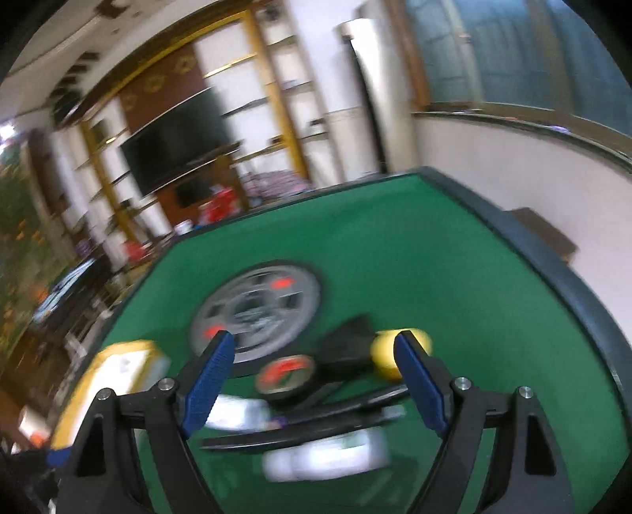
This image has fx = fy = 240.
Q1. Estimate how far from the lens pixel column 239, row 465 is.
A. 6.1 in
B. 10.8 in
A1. A.

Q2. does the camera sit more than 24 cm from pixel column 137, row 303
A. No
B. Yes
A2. B.

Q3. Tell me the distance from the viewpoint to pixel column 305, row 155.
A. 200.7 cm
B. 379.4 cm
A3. A.

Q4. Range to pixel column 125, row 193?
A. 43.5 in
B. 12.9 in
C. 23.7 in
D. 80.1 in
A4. D.

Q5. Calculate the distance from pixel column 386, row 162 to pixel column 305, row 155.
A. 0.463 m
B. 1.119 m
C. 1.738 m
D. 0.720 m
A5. D.

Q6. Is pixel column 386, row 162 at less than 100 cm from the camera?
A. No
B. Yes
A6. A.

